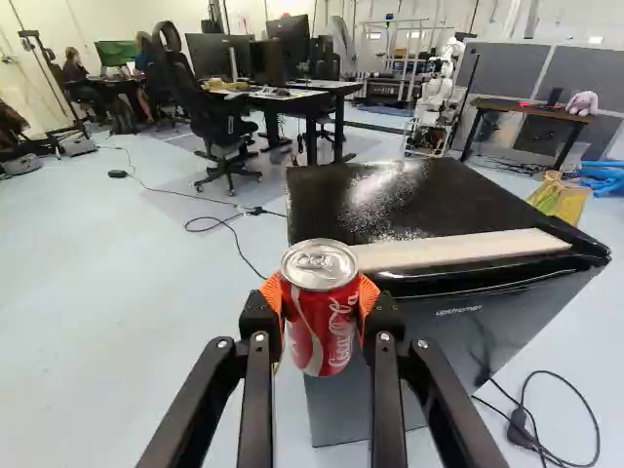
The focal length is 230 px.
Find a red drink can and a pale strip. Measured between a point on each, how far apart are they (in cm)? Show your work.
Red drink can: pixel (319, 275), depth ≈ 15.3 cm
Pale strip: pixel (499, 244), depth ≈ 35.3 cm
Offset in the image plane ≈ 27.5 cm
Depth offset = 35.3 - 15.3 = 20.0 cm
Straight-line distance = sqrt(offset in the image plane^2 + depth offset^2) = sqrt(27.5^2 + 20.0^2) = 34.0 cm
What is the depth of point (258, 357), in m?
0.12
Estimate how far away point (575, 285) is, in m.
0.35
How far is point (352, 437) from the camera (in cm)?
72.2
